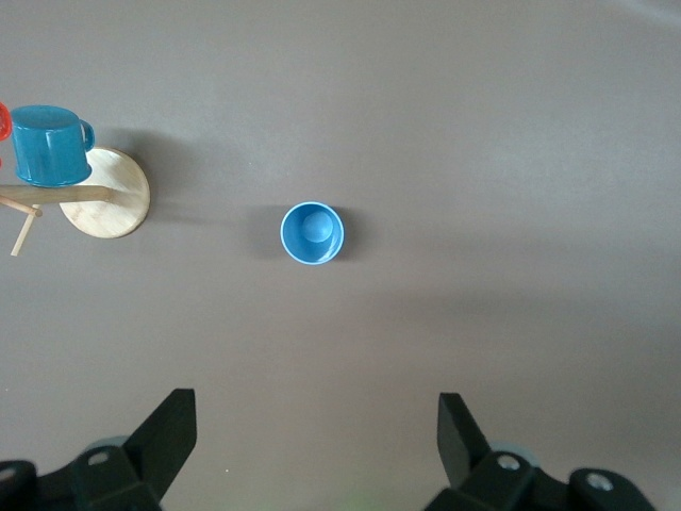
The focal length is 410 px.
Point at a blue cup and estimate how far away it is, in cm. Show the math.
Location: (53, 141)
Endpoints: (53, 106), (53, 186)
Size in the image = 186 − 106 = 80 px
True size ≈ 9.1 cm
Depth = focal length × true size ÷ size in the image = 410 × 9.1 ÷ 80 = 46.6 cm
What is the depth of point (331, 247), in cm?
58.5
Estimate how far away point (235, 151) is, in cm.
59.2
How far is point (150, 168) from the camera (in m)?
0.594
